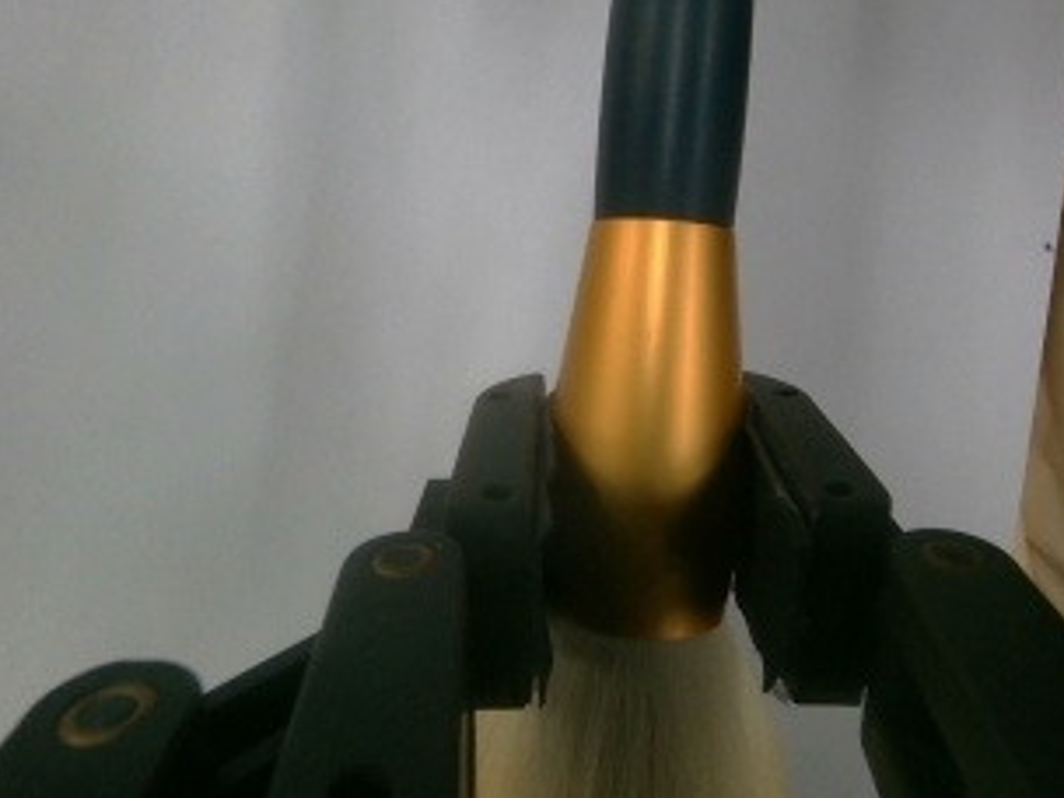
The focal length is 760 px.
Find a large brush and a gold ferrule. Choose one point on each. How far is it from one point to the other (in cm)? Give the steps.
Large brush: at (649, 733), depth ≈ 7.3 cm
Gold ferrule: at (649, 397), depth ≈ 7.3 cm
Offset in the image plane ≈ 3.3 cm
Depth offset = 7.3 - 7.3 = 0.0 cm
Total distance = √(offset in the image plane² + depth offset²) = √(3.3² + 0.0²) = 3.3 cm
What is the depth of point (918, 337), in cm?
18.2
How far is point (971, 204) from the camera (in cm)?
18.7
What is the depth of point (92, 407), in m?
0.159
